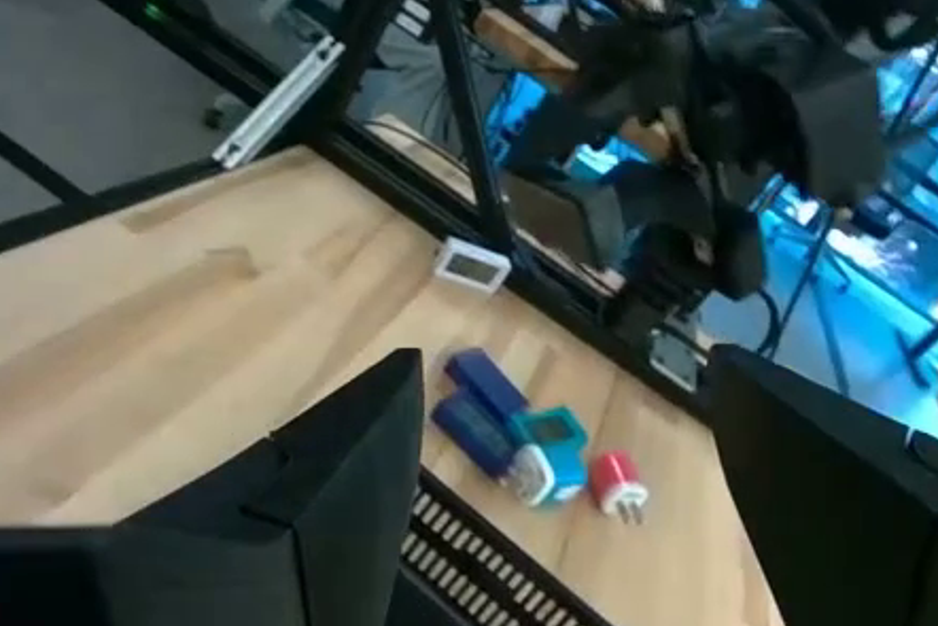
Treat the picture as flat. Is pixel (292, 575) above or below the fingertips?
Below.
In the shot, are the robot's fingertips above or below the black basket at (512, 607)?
Above.
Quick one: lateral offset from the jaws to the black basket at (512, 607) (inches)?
0.5 in to the left.
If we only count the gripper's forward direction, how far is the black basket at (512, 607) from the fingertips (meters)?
0.176 m.
